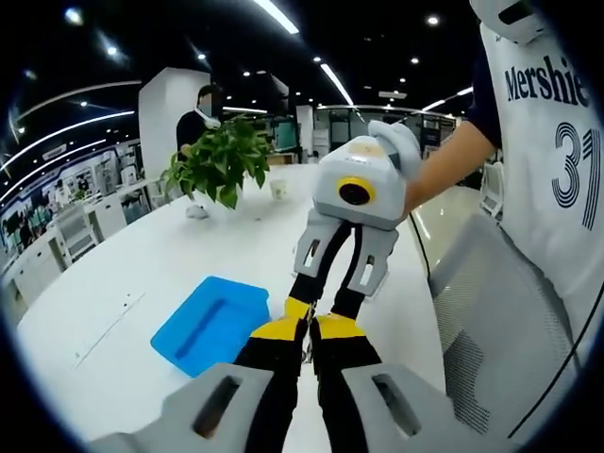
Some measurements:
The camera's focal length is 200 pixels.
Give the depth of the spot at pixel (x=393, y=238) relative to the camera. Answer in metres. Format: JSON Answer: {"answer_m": 0.162}
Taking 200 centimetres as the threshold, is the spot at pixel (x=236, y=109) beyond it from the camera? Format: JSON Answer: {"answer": true}
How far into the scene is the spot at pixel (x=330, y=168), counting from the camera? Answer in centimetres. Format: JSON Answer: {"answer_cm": 13.2}
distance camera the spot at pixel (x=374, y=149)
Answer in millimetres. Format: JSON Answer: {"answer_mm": 131}
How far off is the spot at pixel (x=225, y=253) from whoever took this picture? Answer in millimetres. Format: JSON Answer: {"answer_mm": 476}
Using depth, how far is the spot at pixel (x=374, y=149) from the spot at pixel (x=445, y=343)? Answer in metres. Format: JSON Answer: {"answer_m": 0.320}
